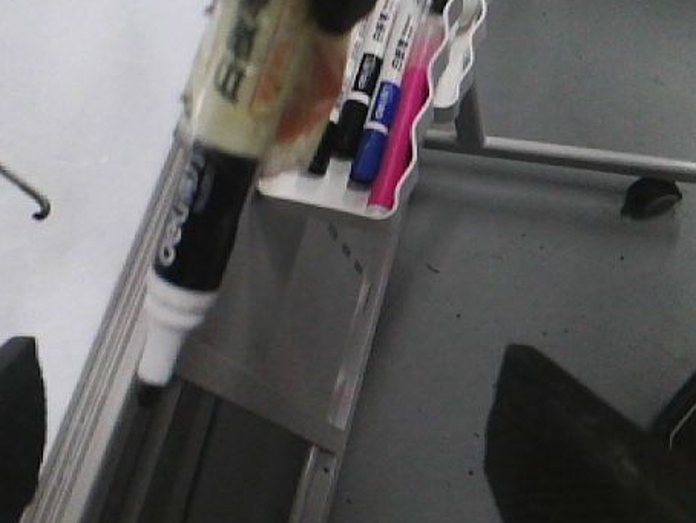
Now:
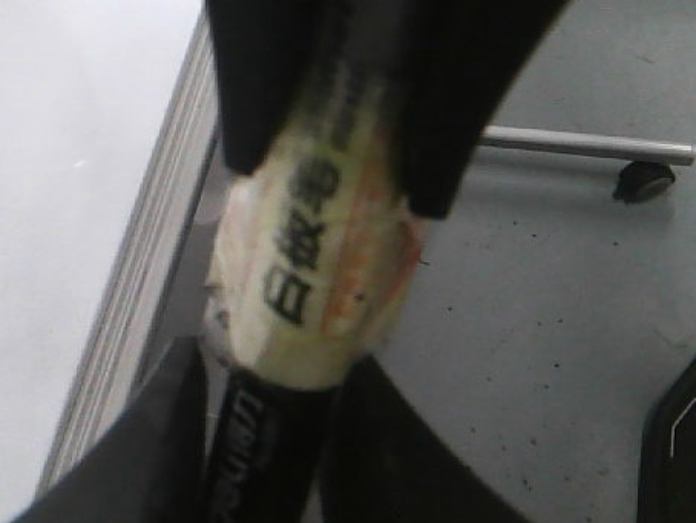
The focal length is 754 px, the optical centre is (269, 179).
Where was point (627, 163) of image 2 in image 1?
[635, 179]
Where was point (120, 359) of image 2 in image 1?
hidden
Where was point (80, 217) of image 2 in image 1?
[131, 141]
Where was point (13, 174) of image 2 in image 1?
[78, 100]
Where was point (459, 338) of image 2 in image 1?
[466, 343]
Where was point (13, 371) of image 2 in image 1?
[72, 262]
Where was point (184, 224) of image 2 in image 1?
hidden
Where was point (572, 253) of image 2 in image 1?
[579, 266]
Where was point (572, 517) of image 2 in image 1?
hidden
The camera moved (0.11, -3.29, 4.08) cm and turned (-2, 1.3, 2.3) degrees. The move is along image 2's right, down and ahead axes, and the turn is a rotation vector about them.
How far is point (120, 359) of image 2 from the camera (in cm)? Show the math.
Match in image 1: hidden, so can't triangulate
Depth by eye ≈ 23.2 cm
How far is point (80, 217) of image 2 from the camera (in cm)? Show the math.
Match in image 1: (131, 141)
Lens distortion: small
With the camera's turn undone = (131, 141) rotated by (2, -1.3, -2.3) degrees = (111, 120)
Disparity in y = 120 - 217 = -97 px
Pixels from centre = 120 - 179 = -59 px
Depth = (focal length × move down - pixels from centre × move ahead) / disparity = (754 × (-3.29) - (-59) × 4.08) / (-97) = (-2480.66 - (-240.72)) / (-97) = -2239.94 / (-97) = 23.1 cm
